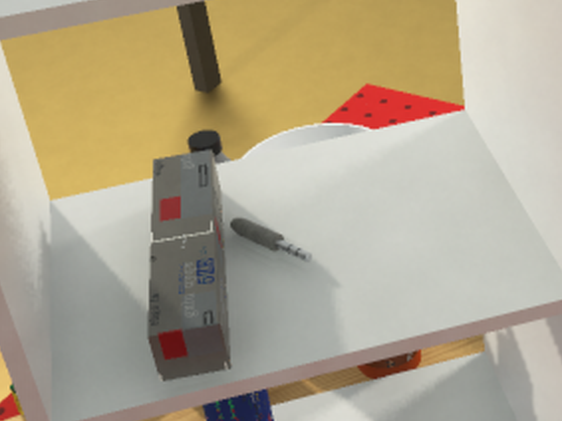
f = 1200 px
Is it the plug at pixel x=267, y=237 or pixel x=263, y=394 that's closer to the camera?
plug at pixel x=267, y=237
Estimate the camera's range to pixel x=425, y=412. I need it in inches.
40.3
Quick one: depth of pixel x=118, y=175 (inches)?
116.5
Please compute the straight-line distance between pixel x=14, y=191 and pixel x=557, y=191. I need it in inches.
13.2
